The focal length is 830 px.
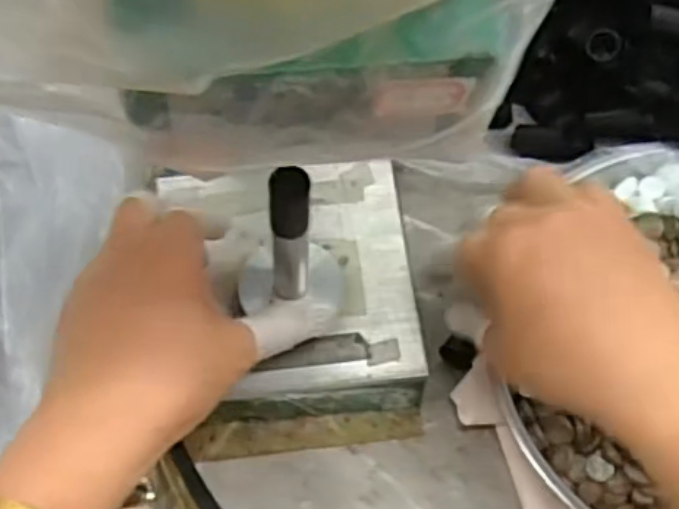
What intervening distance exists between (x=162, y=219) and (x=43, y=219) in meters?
0.088

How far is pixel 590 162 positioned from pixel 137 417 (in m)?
0.285

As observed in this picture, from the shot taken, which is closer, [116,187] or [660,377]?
[660,377]

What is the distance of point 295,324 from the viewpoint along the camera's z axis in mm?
351

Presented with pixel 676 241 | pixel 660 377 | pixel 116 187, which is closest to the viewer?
pixel 660 377

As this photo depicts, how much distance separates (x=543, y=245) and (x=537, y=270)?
0.010 meters

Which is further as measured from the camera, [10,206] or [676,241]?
[676,241]

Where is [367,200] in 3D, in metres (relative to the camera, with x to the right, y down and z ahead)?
(0.014, -0.027, 0.428)

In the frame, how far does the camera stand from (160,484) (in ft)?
1.276

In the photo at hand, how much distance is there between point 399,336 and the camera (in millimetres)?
394

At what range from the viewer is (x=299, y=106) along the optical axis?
19.3 cm

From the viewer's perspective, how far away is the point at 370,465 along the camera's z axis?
0.411 m

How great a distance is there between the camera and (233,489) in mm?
398

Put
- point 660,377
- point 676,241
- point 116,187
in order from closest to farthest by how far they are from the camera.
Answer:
point 660,377
point 116,187
point 676,241

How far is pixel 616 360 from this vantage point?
0.292m

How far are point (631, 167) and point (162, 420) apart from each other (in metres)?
0.292

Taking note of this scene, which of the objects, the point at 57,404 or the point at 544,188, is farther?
the point at 544,188

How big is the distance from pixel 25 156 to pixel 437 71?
258 millimetres

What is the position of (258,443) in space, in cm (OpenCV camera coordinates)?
(-4.2, 9.7, 41.6)

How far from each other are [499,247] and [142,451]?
0.507 feet

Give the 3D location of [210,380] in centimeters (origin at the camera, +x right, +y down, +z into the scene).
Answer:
(-5.0, 4.8, 31.1)

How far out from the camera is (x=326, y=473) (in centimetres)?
40.8

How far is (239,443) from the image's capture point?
16.33 inches
